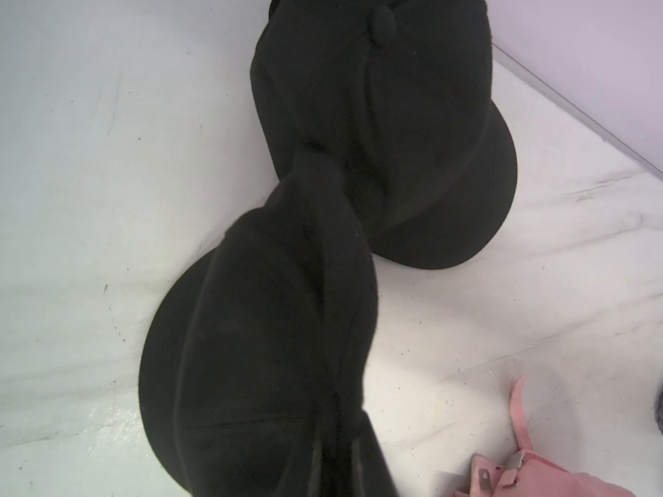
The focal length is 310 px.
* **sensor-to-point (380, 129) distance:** 18.0 cm
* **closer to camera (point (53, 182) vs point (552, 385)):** Point (53, 182)
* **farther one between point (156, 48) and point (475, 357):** Point (475, 357)
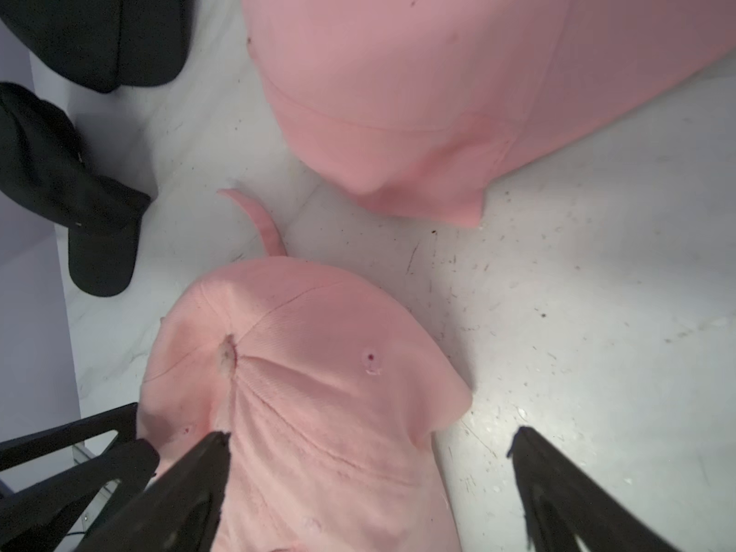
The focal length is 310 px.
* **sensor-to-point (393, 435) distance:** 13.0 cm
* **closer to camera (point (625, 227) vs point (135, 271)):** Point (625, 227)
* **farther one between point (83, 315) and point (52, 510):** Point (83, 315)
